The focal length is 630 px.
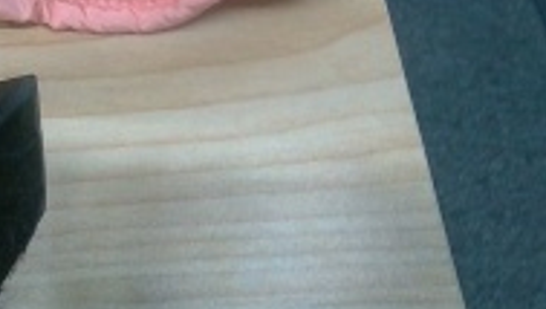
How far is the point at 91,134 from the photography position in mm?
132

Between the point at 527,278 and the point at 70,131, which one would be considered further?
the point at 527,278

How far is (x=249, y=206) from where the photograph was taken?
130 millimetres

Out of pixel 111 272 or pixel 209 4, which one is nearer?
pixel 111 272

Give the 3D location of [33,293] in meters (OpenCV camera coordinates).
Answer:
(-0.043, 0.025, 0.113)

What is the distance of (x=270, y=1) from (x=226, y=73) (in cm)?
2.9

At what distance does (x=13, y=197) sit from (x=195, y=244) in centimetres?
4.8

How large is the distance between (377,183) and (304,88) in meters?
0.028

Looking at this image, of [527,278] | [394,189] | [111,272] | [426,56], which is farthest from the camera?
[426,56]

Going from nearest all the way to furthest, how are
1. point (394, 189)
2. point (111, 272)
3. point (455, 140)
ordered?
1. point (111, 272)
2. point (394, 189)
3. point (455, 140)

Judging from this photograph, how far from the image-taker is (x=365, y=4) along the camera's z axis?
0.171 metres

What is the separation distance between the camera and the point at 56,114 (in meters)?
0.133

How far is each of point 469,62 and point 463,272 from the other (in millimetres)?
382

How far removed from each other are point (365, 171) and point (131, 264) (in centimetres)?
5.4

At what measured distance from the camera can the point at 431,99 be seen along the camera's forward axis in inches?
39.14

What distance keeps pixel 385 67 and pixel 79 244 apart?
8.6cm

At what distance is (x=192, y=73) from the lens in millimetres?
146

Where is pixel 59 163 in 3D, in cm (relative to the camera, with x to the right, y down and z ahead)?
(-4.3, 0.2, 12.6)

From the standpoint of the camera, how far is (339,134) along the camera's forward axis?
0.145m

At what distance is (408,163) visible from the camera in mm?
145

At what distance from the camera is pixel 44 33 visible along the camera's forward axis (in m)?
0.143

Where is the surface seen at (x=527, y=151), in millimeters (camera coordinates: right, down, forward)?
(382, -7, 976)

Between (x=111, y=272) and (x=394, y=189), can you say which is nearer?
(x=111, y=272)
